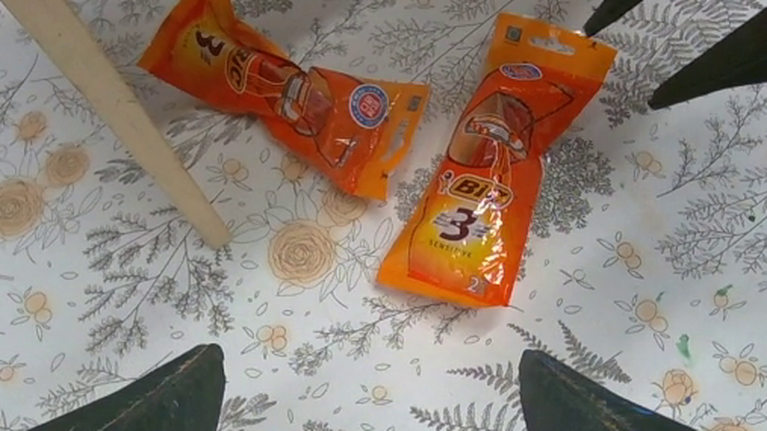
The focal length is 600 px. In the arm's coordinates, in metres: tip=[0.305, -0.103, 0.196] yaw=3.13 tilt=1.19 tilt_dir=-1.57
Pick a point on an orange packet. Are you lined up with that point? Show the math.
Orange packet: pixel (459, 247)
Where the gripper would land if lowered vertically: (379, 426)
Error right in the picture ≈ 0.042 m
Error up in the picture ≈ 0.090 m
Picture right, in the arm's axes = (cos(yaw), sin(yaw)) = (cos(3.13), sin(3.13)) = (-1.000, 0.012)
Picture up, in the arm's axes = (-sin(yaw), cos(yaw)) = (-0.012, -1.000)
Move = error right × picture right + error up × picture up = 0.042 × (-1.000, 0.012) + 0.090 × (-0.012, -1.000) = (-0.043, -0.089) m
Target = tip + move = (0.305, -0.103) + (-0.043, -0.089) = (0.262, -0.192) m
Distance to move = √((-0.043)² + (-0.089)²) = 0.099 m
Lined up (within 0.02 m)? 0.099 ≥ 0.02, so no
